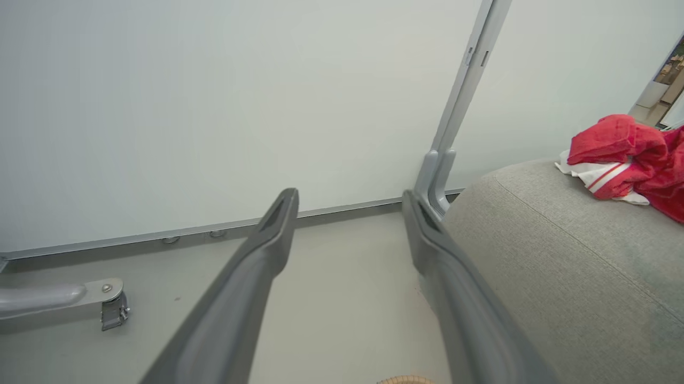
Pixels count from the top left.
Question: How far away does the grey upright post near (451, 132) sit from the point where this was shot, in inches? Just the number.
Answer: 30

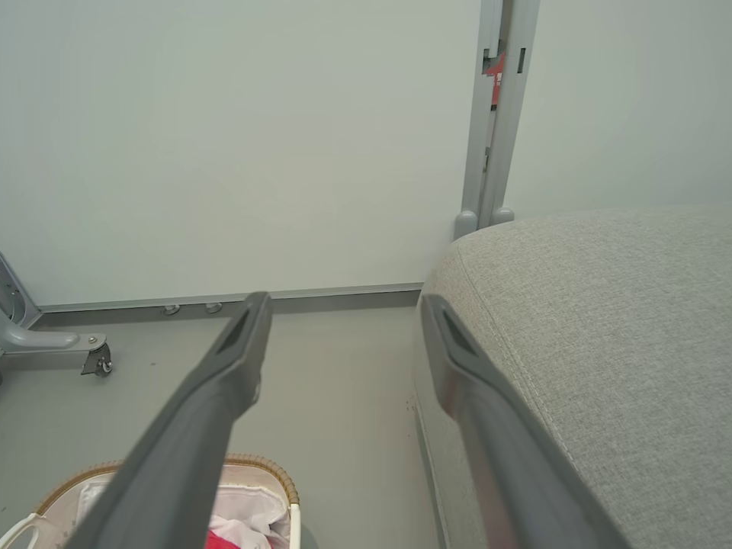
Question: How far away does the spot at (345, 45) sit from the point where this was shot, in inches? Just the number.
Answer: 24

